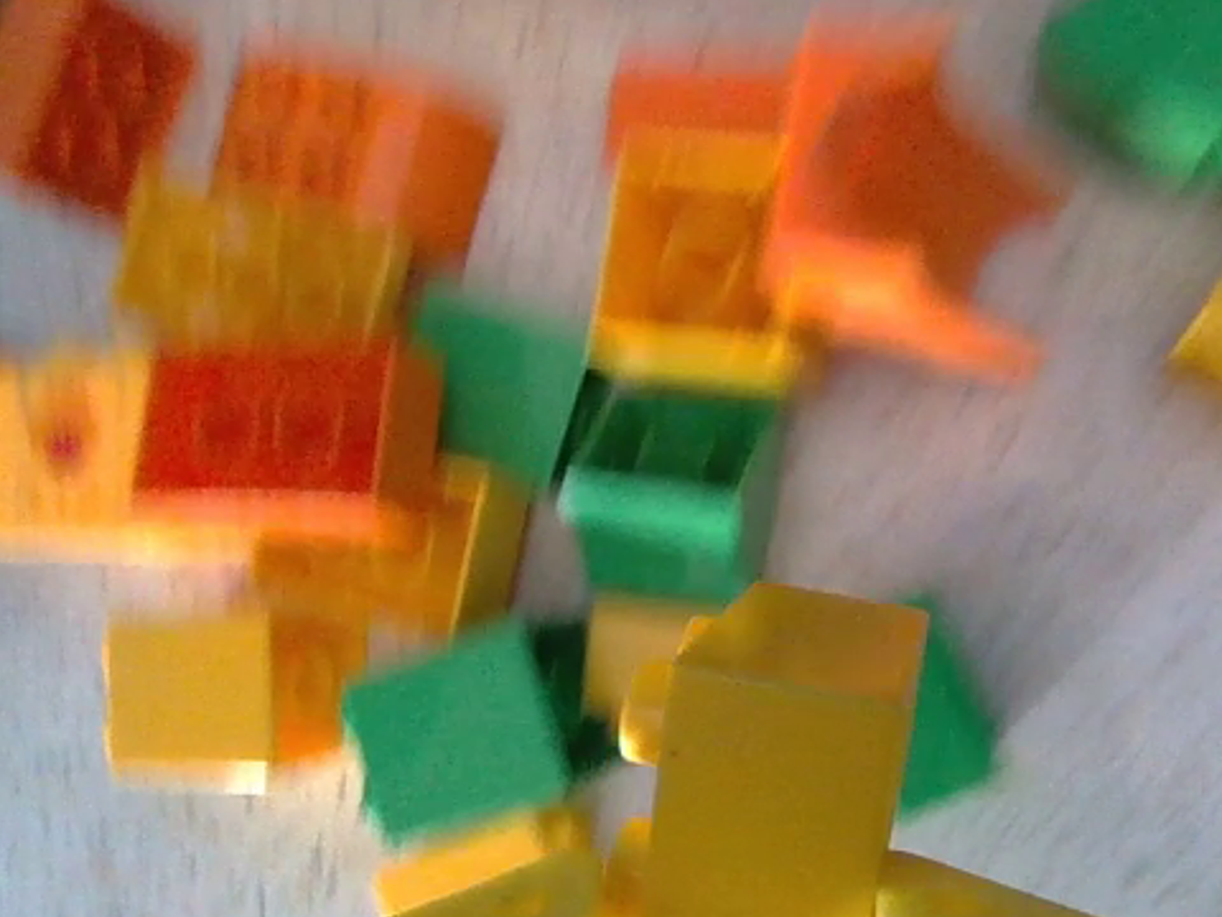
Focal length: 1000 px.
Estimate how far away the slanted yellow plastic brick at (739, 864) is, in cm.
7.9
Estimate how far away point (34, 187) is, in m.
0.209
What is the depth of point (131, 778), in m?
0.231
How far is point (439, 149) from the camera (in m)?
0.200
